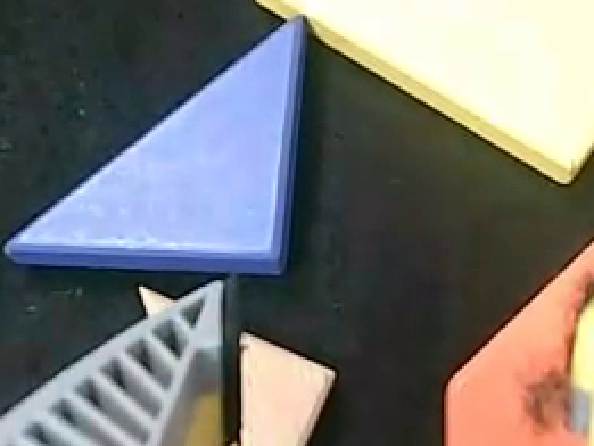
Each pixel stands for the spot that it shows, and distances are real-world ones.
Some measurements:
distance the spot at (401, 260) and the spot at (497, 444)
33 mm
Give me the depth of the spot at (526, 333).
160 mm
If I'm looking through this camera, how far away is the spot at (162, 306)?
165 mm
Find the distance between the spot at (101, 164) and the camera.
182 mm
